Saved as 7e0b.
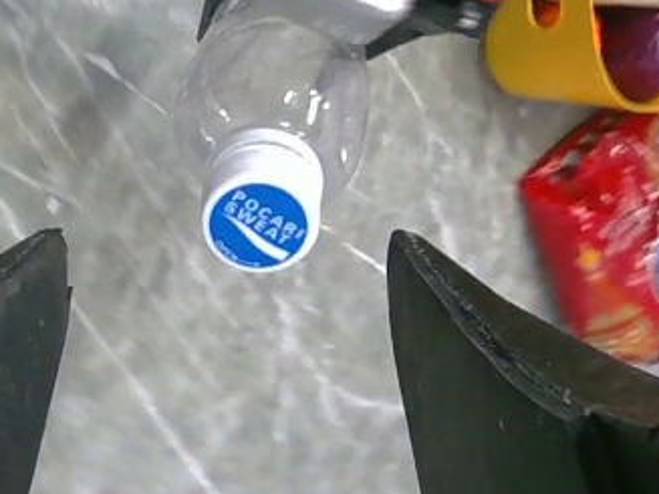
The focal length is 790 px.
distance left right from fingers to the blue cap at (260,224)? Approximately 0.7 centimeters right.
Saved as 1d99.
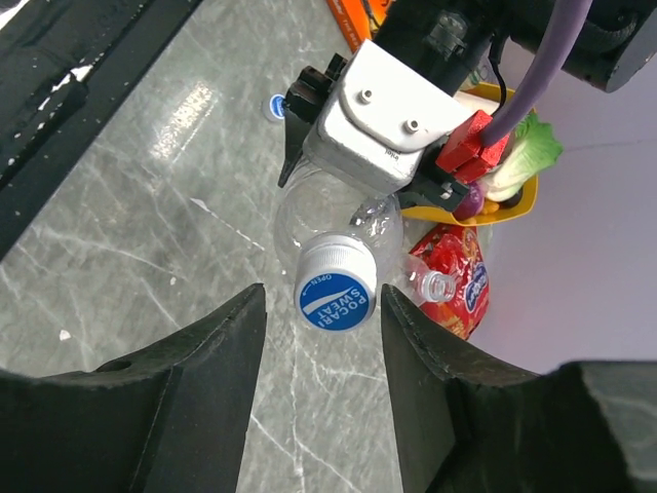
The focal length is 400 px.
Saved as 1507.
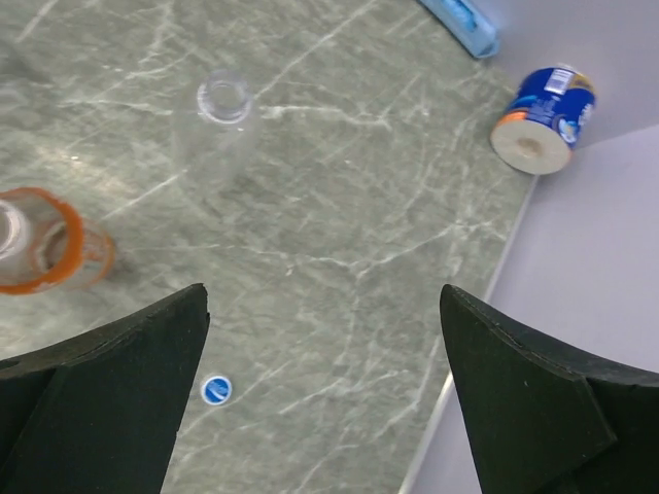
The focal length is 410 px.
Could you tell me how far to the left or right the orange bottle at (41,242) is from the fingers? Roughly 15.0 centimeters left.
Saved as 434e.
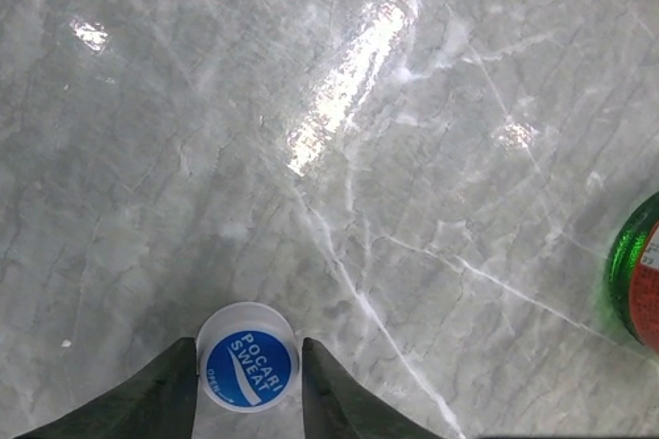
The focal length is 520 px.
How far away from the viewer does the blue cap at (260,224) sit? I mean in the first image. I'd estimate 19.9 centimeters.
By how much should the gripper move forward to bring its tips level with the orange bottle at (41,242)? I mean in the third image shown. I'd say 5.3 centimeters.
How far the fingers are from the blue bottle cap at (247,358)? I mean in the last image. About 0.6 centimeters.
